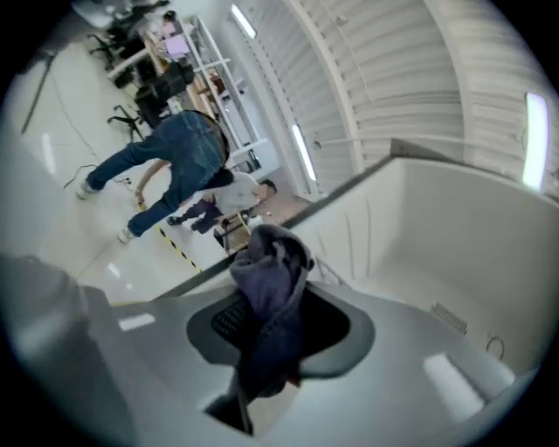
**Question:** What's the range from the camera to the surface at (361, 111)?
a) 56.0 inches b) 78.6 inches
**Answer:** a) 56.0 inches

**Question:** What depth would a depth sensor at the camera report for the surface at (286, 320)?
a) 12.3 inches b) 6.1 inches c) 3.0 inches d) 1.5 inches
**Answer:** c) 3.0 inches

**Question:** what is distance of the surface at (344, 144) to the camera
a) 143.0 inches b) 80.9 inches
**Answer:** b) 80.9 inches

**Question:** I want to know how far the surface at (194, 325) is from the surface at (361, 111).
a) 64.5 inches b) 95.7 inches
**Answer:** b) 95.7 inches

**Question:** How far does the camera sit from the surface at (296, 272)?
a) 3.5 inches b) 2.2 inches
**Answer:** a) 3.5 inches

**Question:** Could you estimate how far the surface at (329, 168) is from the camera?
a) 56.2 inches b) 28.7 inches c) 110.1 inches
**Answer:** c) 110.1 inches

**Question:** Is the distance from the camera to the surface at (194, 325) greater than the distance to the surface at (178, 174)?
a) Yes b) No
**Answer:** b) No

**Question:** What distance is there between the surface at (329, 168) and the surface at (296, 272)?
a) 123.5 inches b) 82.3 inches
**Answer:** a) 123.5 inches

